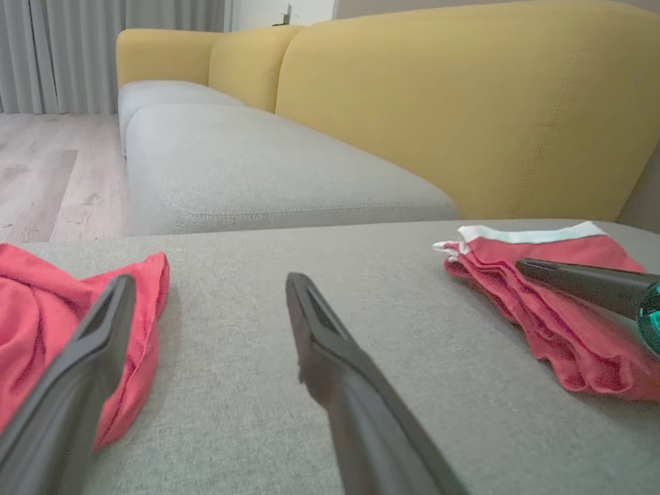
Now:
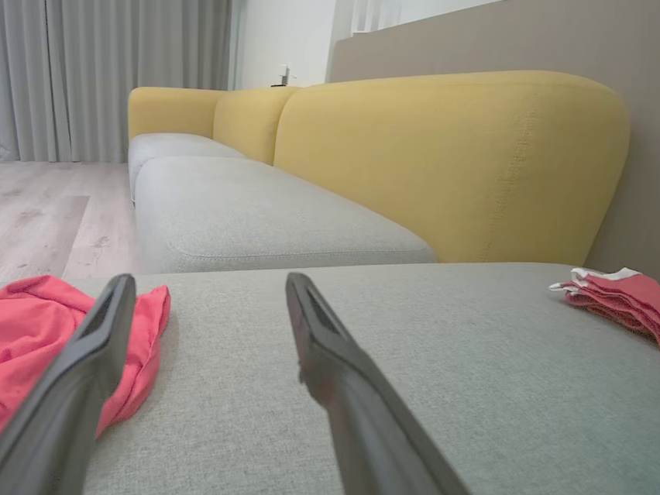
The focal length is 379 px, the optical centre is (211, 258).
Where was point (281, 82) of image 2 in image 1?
[283, 21]
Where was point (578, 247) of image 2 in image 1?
[615, 199]
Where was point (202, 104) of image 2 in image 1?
[196, 48]
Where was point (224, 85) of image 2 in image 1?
[219, 26]
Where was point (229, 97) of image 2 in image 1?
[226, 39]
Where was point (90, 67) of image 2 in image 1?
[73, 7]
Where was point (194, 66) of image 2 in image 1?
[186, 5]
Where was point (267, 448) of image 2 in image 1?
[309, 481]
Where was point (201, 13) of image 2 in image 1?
out of view
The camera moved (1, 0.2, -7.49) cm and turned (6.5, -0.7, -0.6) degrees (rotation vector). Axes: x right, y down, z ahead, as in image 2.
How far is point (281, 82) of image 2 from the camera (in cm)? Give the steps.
In image 1: (283, 21)
Lens distortion: small
Without the rotation = (283, 21) rotated by (-6.5, 0.7, 0.6) degrees = (285, 77)
Disparity in y = 77 − 82 = -5 px, too small to triangulate
Estimated depth ≈ 233.8 cm
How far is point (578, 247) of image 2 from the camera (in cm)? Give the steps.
In image 1: (615, 199)
Lens distortion: too large to triangulate
Estimated depth ≈ 74.0 cm
